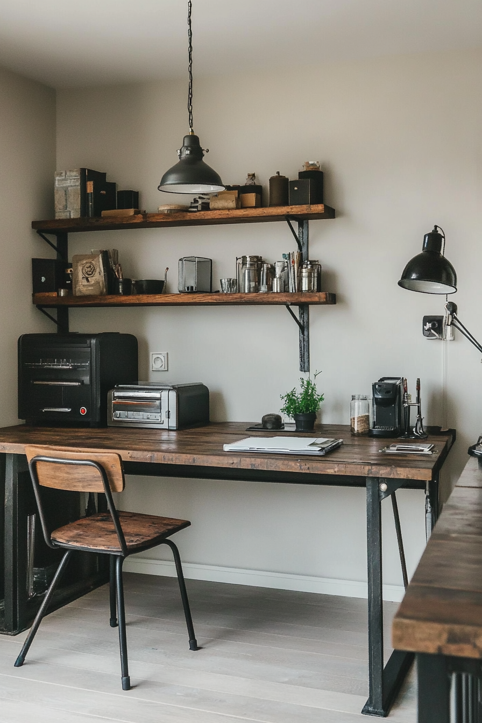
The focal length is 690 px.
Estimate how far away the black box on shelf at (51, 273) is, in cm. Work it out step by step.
Edges: (32, 276), (71, 276)
True size: about 20.6 cm
Size in pixels = 71 - 32 = 39 px
Distance = focal length * true size / size in pixels = 690 * 20.6 / 39 = 364.5 cm
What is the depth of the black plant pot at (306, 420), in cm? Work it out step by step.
Edges: (293, 416), (316, 416)
True size: about 10.3 cm
Size in pixels = 316 - 293 = 23 px
Distance = focal length * true size / size in pixels = 690 * 10.3 / 23 = 309.0 cm
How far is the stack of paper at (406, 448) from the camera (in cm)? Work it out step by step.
Edges: (379, 450), (432, 451)
True size: about 19.2 cm
Size in pixels = sqrt((432 - 379)^2 + (451 - 450)^2) = 53 px
Distance = focal length * true size / size in pixels = 690 * 19.2 / 53 = 250.0 cm
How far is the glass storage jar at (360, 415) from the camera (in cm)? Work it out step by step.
Edges: (359, 394), (359, 435)
True size: about 17.7 cm
Size in pixels = 435 - 394 = 41 px
Distance = focal length * true size / size in pixels = 690 * 17.7 / 41 = 297.9 cm
